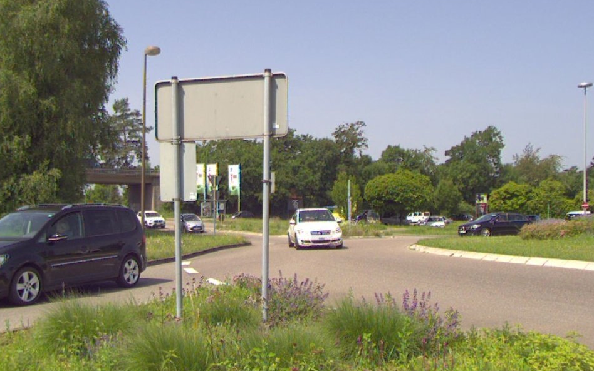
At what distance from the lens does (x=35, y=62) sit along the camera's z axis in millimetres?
29127

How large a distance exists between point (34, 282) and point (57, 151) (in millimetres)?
22756

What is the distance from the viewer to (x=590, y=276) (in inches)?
467

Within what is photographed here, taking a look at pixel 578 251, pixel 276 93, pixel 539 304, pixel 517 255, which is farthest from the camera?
pixel 517 255

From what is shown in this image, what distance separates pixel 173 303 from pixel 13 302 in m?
3.40

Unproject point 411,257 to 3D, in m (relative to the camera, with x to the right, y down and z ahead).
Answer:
(2.83, 1.77, 16.26)

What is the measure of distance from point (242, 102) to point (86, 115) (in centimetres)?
3088

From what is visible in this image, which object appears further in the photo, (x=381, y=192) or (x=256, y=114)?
(x=381, y=192)

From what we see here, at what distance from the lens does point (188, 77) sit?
25.7 ft

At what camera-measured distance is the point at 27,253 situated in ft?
31.8

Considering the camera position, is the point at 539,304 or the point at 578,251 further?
the point at 578,251

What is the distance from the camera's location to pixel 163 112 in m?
7.87

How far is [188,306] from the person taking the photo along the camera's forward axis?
7946 mm

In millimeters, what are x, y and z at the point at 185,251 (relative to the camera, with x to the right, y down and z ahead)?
(-3744, 2138, 20301)

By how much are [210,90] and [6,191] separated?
26417 mm

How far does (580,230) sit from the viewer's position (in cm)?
2036

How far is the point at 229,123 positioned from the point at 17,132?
25.3 m

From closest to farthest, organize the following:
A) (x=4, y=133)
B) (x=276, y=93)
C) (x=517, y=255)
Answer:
1. (x=276, y=93)
2. (x=517, y=255)
3. (x=4, y=133)

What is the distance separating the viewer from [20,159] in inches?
1183

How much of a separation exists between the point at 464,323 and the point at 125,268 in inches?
269

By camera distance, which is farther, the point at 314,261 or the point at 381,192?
the point at 381,192

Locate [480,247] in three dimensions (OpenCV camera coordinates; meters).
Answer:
(4.79, 1.61, 17.27)

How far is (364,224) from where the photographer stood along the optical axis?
41.7m
